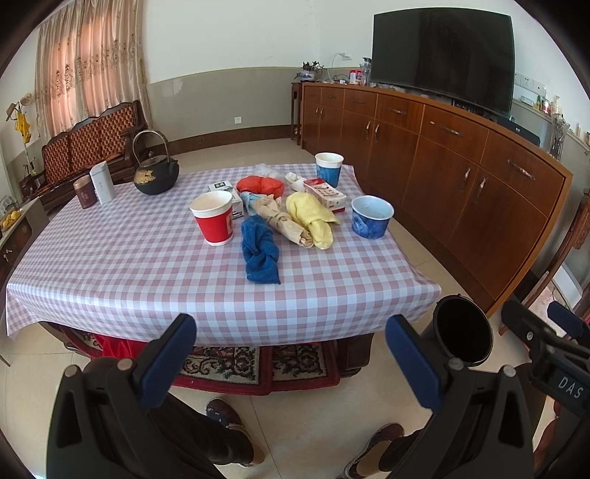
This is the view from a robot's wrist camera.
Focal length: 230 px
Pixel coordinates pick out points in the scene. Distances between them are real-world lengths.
Measured point to point, pixel column 457, row 115 and pixel column 347, row 134 are 94 cm apart.
For pixel column 269, row 111 versus pixel column 457, row 115, the deeper object is pixel column 269, row 111.
Relative to the camera, pixel column 205, row 228 sits at a depth of 36 cm.
Pixel column 410, row 125 has a depth from the camera of 93 cm.
